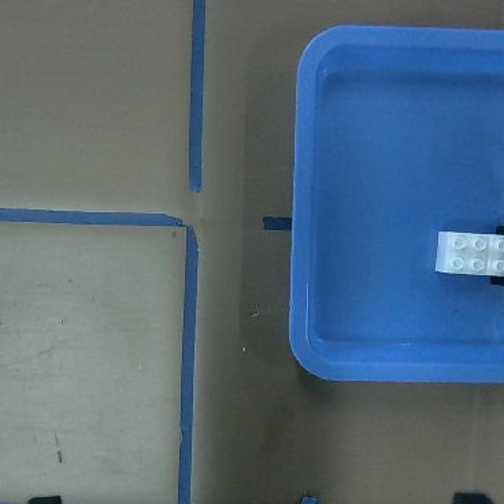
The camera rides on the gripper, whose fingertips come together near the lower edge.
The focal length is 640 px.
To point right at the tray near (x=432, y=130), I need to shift 16 cm to the right and 13 cm up.
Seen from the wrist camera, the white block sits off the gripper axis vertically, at 3 cm up.
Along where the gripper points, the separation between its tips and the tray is 36 cm.
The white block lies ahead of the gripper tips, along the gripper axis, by 34 cm.
